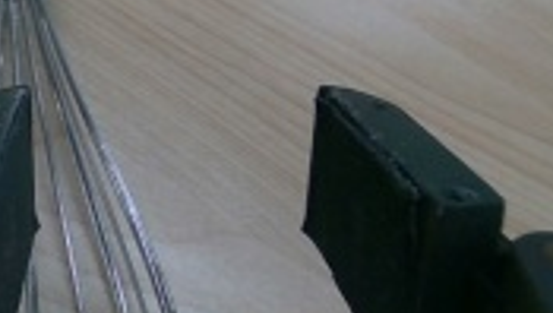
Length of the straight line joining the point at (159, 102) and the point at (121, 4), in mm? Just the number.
35
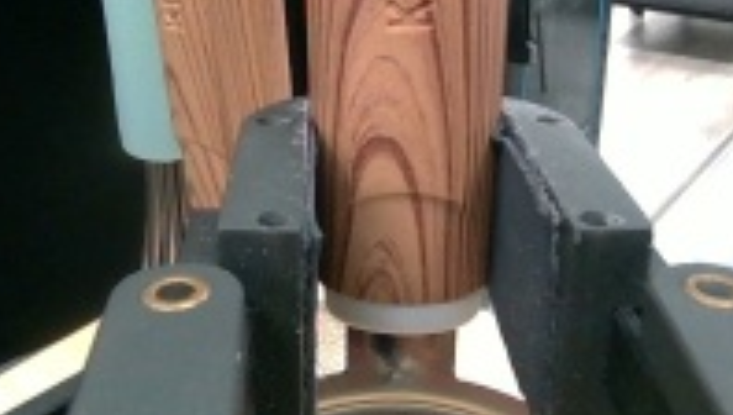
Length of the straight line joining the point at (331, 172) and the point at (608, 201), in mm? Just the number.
34
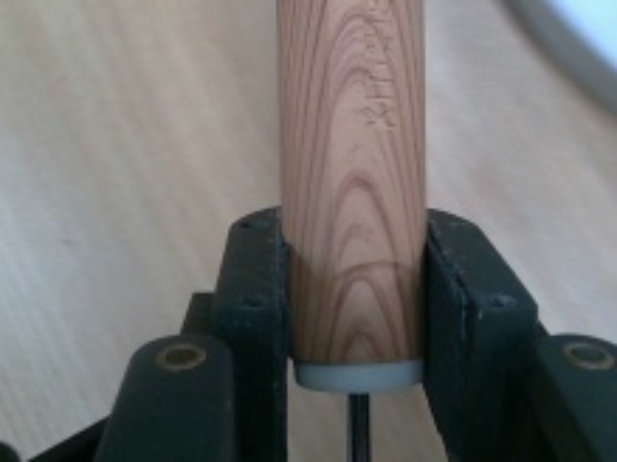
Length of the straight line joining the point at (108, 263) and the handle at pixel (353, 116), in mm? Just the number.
75
